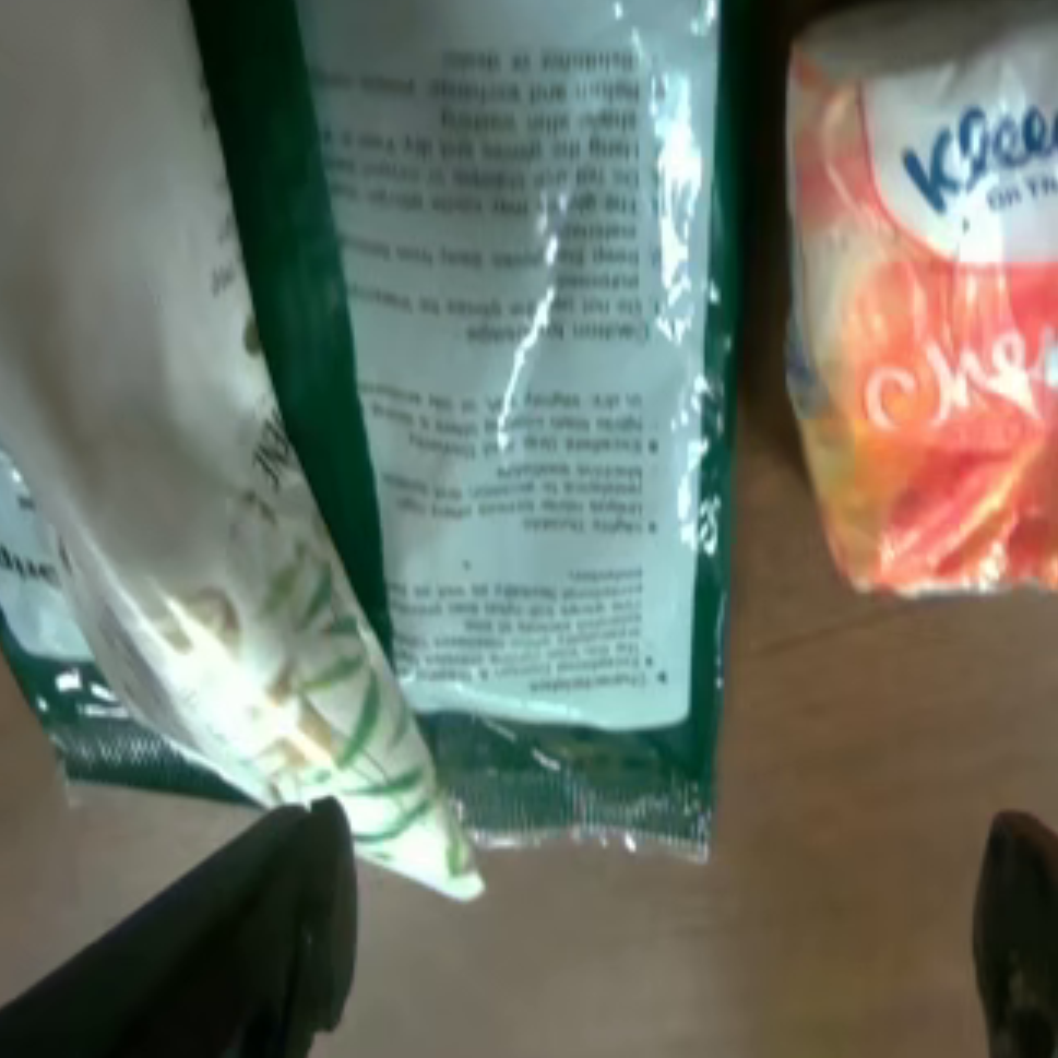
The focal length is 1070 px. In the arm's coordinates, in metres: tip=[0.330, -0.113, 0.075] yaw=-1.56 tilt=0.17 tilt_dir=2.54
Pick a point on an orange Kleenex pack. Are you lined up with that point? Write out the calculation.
Orange Kleenex pack: at (1036, 309)
Going straight down, the gripper lands at: (687, 447)
Gap right in the picture ~ 0.041 m
Gap up in the picture ~ 0.030 m
Picture right, in the arm's axes = (cos(yaw), sin(yaw)) = (cos(-1.56), sin(-1.56)) = (0.011, -1.000)
Picture up, in the arm's axes = (-sin(yaw), cos(yaw)) = (1.000, 0.011)
Move = gap right * picture right + gap up * picture up = 0.041 * (0.011, -1.000) + 0.030 * (1.000, 0.011) = (0.030, -0.041) m
New position = tip + move = (0.330, -0.113) + (0.030, -0.041) = (0.360, -0.154) m
Length of the move = sqrt(0.030**2 + (-0.041)**2) = 0.051 m
Lined up (within 0.02 m)? 0.051 >= 0.02, so no
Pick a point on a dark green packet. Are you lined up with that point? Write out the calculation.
Dark green packet: at (548, 322)
Going straight down, the gripper lands at: (687, 447)
Gap right in the picture ~ -0.020 m
Gap up in the picture ~ 0.020 m
Picture right, in the arm's axes = (cos(yaw), sin(yaw)) = (cos(-1.56), sin(-1.56)) = (0.011, -1.000)
Picture up, in the arm's axes = (-sin(yaw), cos(yaw)) = (1.000, 0.011)
Move = gap right * picture right + gap up * picture up = -0.020 * (0.011, -1.000) + 0.020 * (1.000, 0.011) = (0.020, 0.020) m
New position = tip + move = (0.330, -0.113) + (0.020, 0.020) = (0.350, -0.093) m
Length of the move = sqrt(0.020**2 + 0.020**2) = 0.028 m
Lined up (within 0.02 m)? 0.028 >= 0.02, so no
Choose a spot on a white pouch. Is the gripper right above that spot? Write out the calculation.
White pouch: at (188, 551)
Going straight down, the gripper lands at: (687, 447)
Gap right in the picture ~ -0.054 m
Gap up in the picture ~ 0.010 m, after correcting for the viewing angle (in raw pixels, the point is below the landing spot)
Picture right, in the arm's axes = (cos(yaw), sin(yaw)) = (cos(-1.56), sin(-1.56)) = (0.011, -1.000)
Picture up, in the arm's axes = (-sin(yaw), cos(yaw)) = (1.000, 0.011)
Move = gap right * picture right + gap up * picture up = -0.054 * (0.011, -1.000) + 0.010 * (1.000, 0.011) = (0.009, 0.054) m
New position = tip + move = (0.330, -0.113) + (0.009, 0.054) = (0.339, -0.059) m
Length of the move = sqrt(0.009**2 + 0.054**2) = 0.055 m
Lined up (within 0.02 m)? 0.055 >= 0.02, so no
